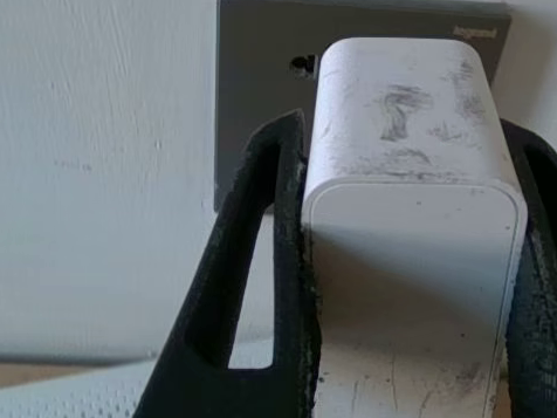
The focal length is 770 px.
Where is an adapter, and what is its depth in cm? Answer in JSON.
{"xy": [412, 212], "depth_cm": 9.5}
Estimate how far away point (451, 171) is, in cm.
9.4
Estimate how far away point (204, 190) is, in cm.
28.2
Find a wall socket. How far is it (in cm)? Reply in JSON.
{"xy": [258, 72], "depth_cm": 23.9}
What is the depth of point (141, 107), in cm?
25.8
